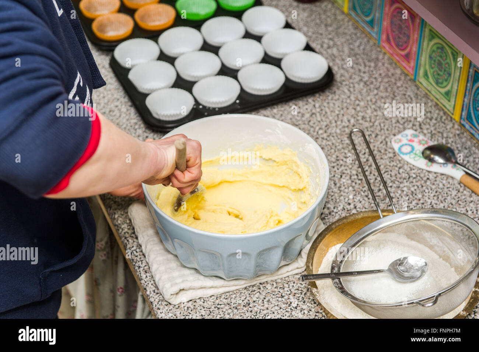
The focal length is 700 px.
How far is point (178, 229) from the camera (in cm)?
87.8
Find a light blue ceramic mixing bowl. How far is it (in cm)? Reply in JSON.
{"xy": [249, 244], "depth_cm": 86.5}
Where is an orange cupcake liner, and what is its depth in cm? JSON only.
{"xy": [155, 17], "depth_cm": 131.1}
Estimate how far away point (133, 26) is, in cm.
129.4
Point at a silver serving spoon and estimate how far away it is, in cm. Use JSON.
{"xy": [394, 270], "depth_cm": 90.1}
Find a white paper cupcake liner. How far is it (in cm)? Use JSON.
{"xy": [152, 76], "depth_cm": 118.4}
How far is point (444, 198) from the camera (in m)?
1.01
